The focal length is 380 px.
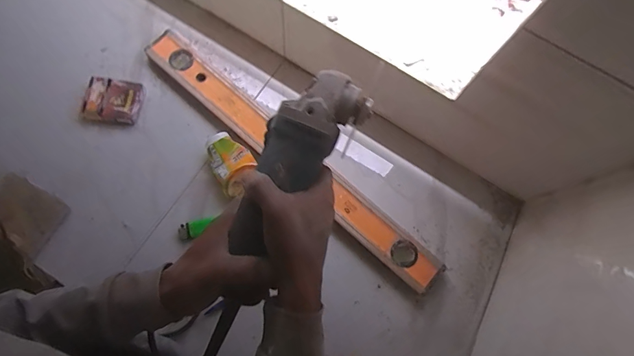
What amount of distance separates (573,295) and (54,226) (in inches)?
27.48

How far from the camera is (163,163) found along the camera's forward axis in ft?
2.007

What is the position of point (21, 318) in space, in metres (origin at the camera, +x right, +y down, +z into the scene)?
(-0.272, 0.129, 0.347)

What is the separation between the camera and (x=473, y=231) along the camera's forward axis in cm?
61.0

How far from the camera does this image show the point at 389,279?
1.899 ft

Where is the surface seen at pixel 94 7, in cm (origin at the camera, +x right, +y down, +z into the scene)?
(-41.4, -31.8, 70.6)

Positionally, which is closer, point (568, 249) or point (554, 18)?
point (554, 18)

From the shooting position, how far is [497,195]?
61.7 centimetres

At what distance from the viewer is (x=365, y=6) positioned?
1916 mm

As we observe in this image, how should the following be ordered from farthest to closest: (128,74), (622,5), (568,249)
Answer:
1. (128,74)
2. (568,249)
3. (622,5)

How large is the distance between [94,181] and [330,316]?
0.434 meters

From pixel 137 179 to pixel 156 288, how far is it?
302 mm

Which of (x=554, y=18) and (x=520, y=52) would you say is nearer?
(x=554, y=18)

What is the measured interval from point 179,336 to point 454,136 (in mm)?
497

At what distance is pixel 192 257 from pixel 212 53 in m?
0.439

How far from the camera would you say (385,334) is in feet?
1.827

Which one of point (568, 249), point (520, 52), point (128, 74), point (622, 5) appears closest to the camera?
point (622, 5)

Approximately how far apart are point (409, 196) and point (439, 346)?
8.99 inches

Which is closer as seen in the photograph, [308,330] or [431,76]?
[308,330]

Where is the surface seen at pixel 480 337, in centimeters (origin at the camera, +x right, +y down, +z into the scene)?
(23.5, 22.9, 55.0)

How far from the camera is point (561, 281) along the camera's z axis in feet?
1.487

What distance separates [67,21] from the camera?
0.707m

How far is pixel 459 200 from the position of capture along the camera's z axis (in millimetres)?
624
